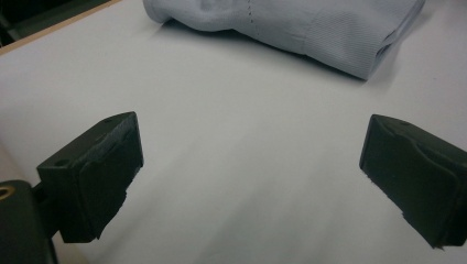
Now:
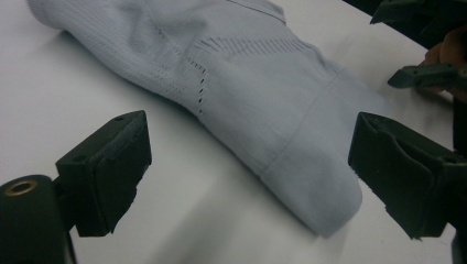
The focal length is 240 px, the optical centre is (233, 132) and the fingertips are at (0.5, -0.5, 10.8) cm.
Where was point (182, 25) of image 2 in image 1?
out of view
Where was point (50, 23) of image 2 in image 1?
[156, 16]
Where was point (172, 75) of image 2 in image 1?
[229, 11]
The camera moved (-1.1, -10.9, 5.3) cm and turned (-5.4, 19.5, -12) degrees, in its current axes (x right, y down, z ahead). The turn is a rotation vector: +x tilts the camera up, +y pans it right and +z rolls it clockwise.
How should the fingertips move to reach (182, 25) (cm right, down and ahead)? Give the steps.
Same point in image 1: out of view, so can't triangulate
Estimated depth ≈ 16.8 cm
Right of the camera = (x - centre x) · depth / focal length = (182 - 233) · 16.8 / 240 = -3.6 cm
Down from the camera = (y - centre y) · depth / focal length = (25 - 132) · 16.8 / 240 = -7.5 cm
From the fingertips = (right, down, depth) - fingertips = (-3.6, -7.5, 16.8) - (0.5, -0.5, 10.8) = (-4.1, -7.0, 6.0) cm
Between the fingers? no
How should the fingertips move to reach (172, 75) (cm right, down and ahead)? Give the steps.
Same point in image 1: (229, 11)
Lens distortion: small
Without the rotation = (229, 11) rotated by (5.4, -19.5, 12) degrees = (173, -33)
Disparity in y = -33 - 75 = -108 px
Pixels from centre = -33 - 132 = -165 px
Depth = (focal length · move down - pixels from centre · move ahead) / disparity = (240 · (-10.9) - (-165) · 5.3) / (-108) = (-2616 - (-874.5)) / (-108) = -1741.5 / (-108) = 16.1 cm
Right of the camera = (x - centre x) · depth / focal length = (172 - 233) · 16.1 / 240 = -4.1 cm
Down from the camera = (y - centre y) · depth / focal length = (75 - 132) · 16.1 / 240 = -3.8 cm
From the fingertips = (right, down, depth) - fingertips = (-4.1, -3.8, 16.1) - (0.5, -0.5, 10.8) = (-4.6, -3.3, 5.3) cm
Between the fingers? no
